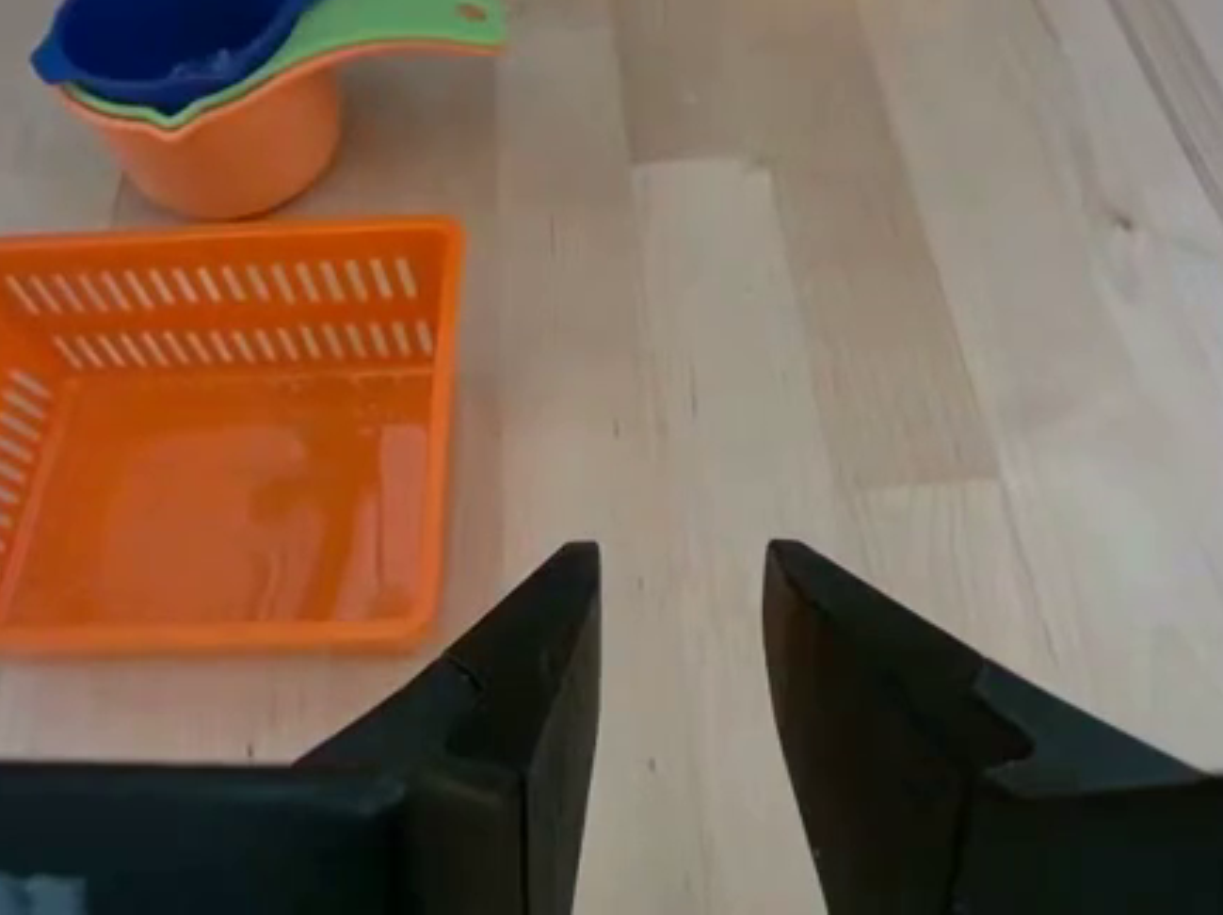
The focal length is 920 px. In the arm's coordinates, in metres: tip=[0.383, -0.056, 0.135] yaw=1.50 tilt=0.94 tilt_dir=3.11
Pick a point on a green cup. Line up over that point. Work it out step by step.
Green cup: at (422, 18)
Going straight down, the gripper lands at: (664, 804)
Error right in the picture ≈ -0.069 m
Error up in the picture ≈ 0.224 m
Picture right, in the arm's axes = (cos(yaw), sin(yaw)) = (cos(1.50), sin(1.50)) = (0.071, 0.997)
Picture up, in the arm's axes = (-sin(yaw), cos(yaw)) = (-0.997, 0.071)
Move = error right × picture right + error up × picture up = -0.069 × (0.071, 0.997) + 0.224 × (-0.997, 0.071) = (-0.228, -0.053) m
Target = tip + move = (0.383, -0.056) + (-0.228, -0.053) = (0.155, -0.109) m
Length of the move = √((-0.228)² + (-0.053)²) = 0.234 m
Lined up before the move (within 0.02 m)? 0.234 ≥ 0.02, so no
